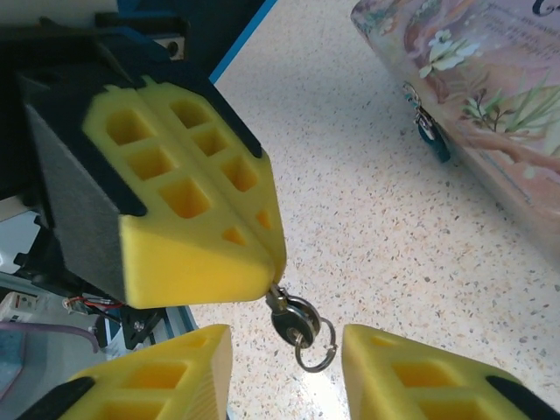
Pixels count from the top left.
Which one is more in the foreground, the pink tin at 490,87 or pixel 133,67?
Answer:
Pixel 133,67.
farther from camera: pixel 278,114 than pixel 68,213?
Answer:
Yes.
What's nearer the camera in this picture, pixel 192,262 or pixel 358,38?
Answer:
Pixel 192,262.
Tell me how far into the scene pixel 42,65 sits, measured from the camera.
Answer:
8.9 cm.
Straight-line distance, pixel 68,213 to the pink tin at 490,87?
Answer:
19.0 cm.
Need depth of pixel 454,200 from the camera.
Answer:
24.6 cm.
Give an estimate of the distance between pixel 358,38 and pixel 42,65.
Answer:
39.9 cm.
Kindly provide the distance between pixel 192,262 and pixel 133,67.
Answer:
5.8 cm.
